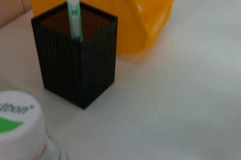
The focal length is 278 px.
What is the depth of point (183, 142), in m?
0.34
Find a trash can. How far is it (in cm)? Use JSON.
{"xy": [112, 8], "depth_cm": 40.0}
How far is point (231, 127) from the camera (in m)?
0.37
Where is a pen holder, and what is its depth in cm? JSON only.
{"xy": [78, 59], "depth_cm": 30.9}
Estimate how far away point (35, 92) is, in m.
0.38
